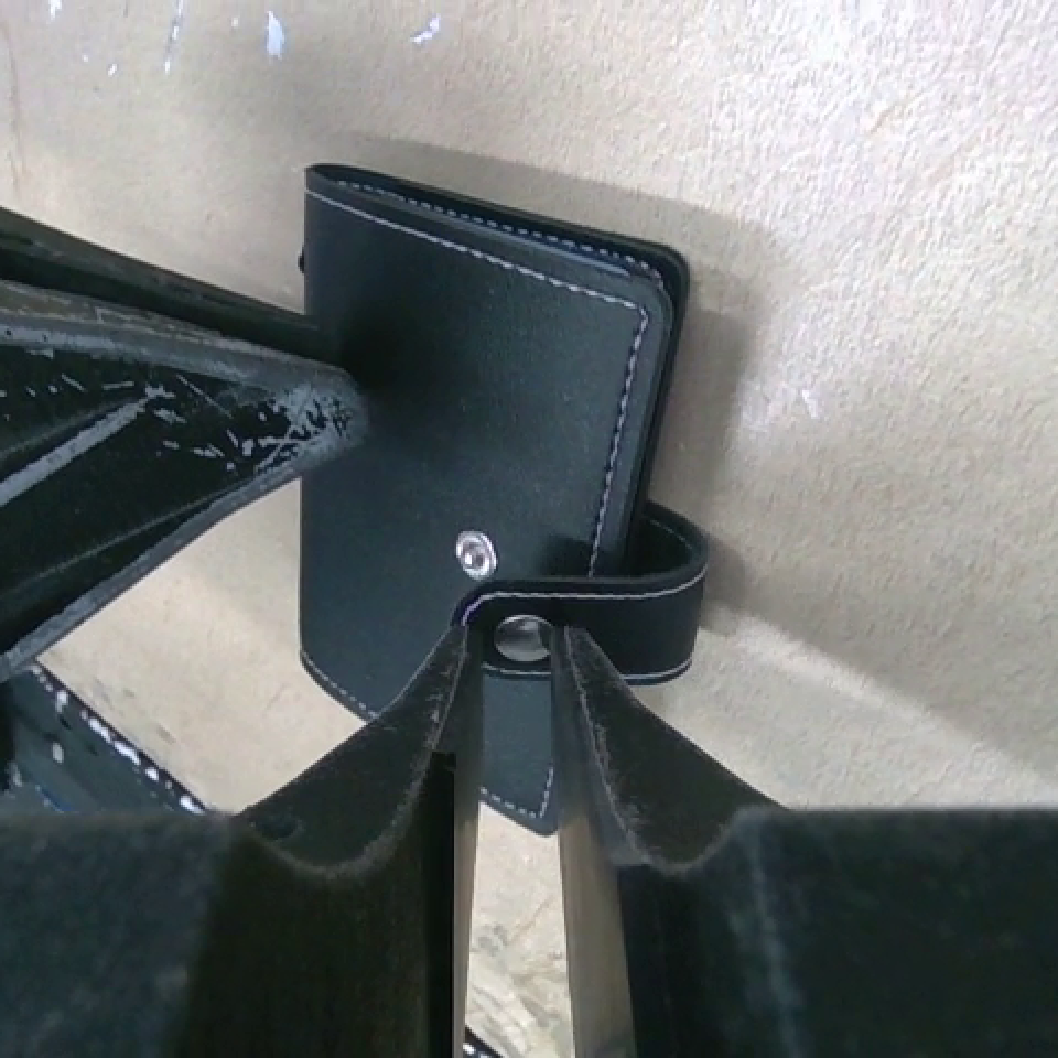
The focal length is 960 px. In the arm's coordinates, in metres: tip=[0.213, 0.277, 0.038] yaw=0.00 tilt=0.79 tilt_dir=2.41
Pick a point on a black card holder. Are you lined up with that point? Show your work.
Black card holder: at (497, 314)
Spot straight below the gripper: (531, 632)
Gap right in the image ≈ -0.014 m
Gap up in the image ≈ 0.047 m
Image right, in the arm's axes = (cos(yaw), sin(yaw)) = (cos(0.00), sin(0.00)) = (1.000, 0.000)
Image up, in the arm's axes = (-sin(yaw), cos(yaw)) = (0.000, 1.000)
Move = gap right × image right + gap up × image up = -0.014 × (1.000, 0.000) + 0.047 × (0.000, 1.000) = (-0.014, 0.047) m
New position = tip + move = (0.213, 0.277) + (-0.014, 0.047) = (0.199, 0.324) m
Length of the move = √((-0.014)² + 0.047²) = 0.049 m
Lined up (within 0.02 m)? 0.049 ≥ 0.02, so no
